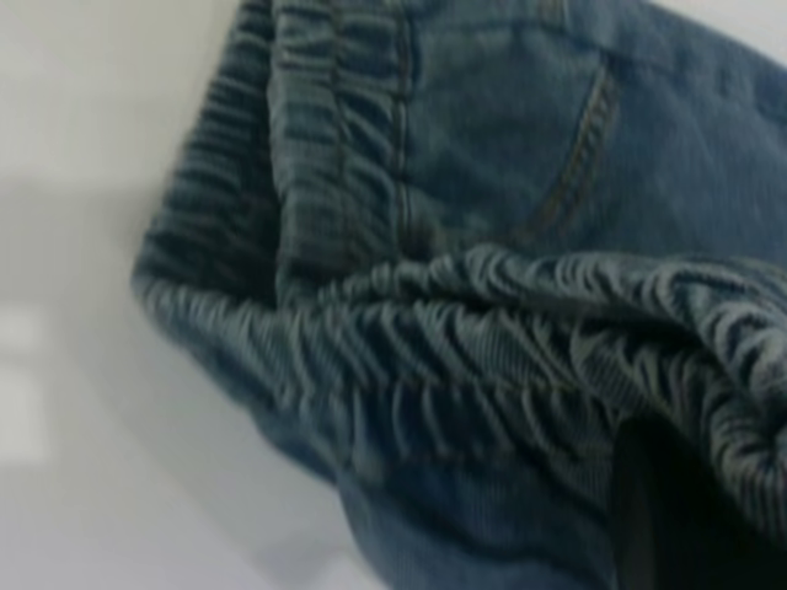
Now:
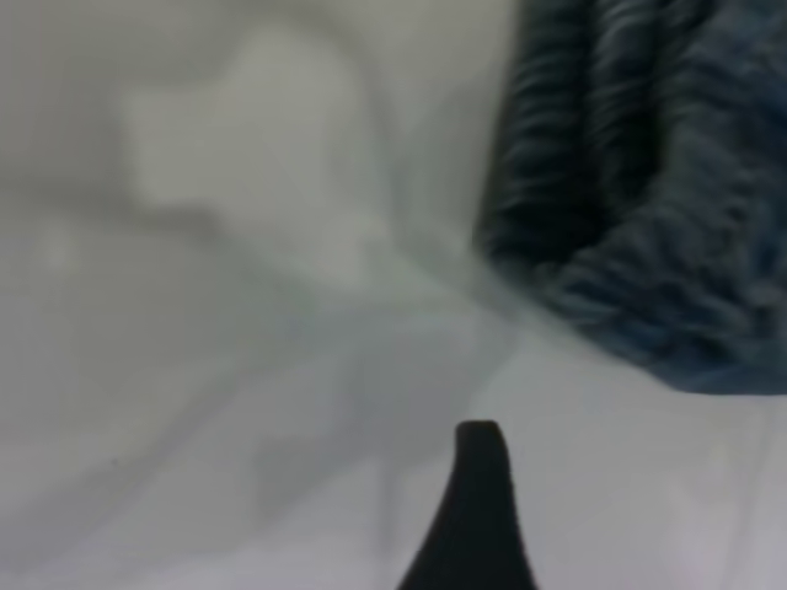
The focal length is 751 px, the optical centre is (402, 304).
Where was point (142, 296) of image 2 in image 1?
out of view
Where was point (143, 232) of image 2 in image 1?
out of view
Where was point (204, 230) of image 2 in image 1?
out of view
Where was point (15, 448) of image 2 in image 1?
out of view
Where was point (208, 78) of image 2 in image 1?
out of view
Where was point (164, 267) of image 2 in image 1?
out of view
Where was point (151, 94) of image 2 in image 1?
out of view
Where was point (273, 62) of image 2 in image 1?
out of view
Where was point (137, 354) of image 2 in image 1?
out of view
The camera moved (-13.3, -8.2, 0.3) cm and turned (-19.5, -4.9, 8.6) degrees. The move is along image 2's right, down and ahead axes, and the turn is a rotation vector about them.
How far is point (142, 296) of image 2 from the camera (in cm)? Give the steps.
Same point in image 1: out of view, so can't triangulate
Depth by eye ≈ 12.6 cm
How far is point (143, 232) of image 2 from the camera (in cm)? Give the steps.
Same point in image 1: out of view, so can't triangulate
Depth by eye ≈ 12.5 cm
